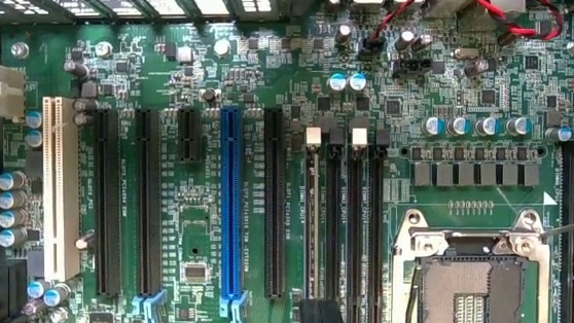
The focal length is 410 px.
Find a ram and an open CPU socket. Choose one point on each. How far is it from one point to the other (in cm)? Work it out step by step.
Ram: pixel (313, 215), depth ≈ 18.7 cm
Open CPU socket: pixel (472, 302), depth ≈ 19.6 cm
Difference across the image ≈ 9.0 cm
Depth difference = 19.6 - 18.7 = 0.9 cm
Straight-line distance = √(difference across the image² + depth difference²) = √(9.0² + 0.9²) = 9.0 cm
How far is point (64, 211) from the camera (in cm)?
18.8
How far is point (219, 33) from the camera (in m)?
0.198
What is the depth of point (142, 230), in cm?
19.3
